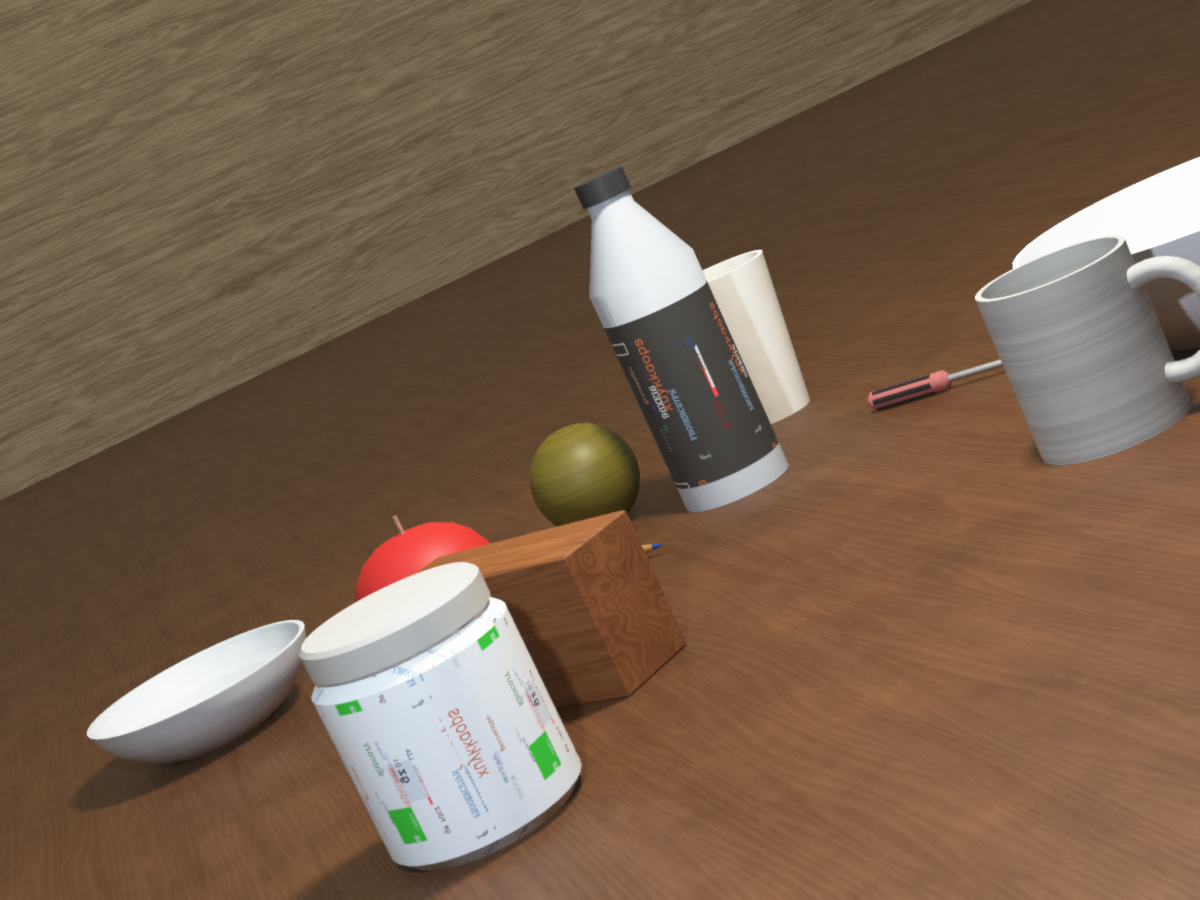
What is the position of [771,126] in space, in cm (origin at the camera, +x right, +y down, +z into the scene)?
(32.7, -61.6, 377.7)

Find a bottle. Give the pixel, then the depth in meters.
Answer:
(676, 351), 1.107 meters

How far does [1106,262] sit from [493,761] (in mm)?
359

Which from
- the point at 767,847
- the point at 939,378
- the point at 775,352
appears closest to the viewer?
the point at 767,847

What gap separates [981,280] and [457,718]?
0.780 m

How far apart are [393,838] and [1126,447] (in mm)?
374

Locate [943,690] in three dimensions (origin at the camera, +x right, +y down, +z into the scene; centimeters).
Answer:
(12.5, 8.7, 72.0)

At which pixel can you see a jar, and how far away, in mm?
[440,718], 748 mm

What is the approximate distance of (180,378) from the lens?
3488mm

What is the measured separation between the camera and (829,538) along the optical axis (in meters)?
0.970

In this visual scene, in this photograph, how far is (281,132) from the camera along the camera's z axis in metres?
3.514

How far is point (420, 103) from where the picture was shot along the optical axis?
3582 millimetres

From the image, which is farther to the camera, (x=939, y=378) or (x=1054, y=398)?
(x=939, y=378)

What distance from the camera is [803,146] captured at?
307.5 cm

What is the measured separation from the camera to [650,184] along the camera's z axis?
12.188 ft

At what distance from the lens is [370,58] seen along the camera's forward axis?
3.551 meters

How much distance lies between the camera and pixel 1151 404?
2.937ft

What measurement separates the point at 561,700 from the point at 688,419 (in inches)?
10.39

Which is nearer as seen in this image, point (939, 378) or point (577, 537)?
point (577, 537)
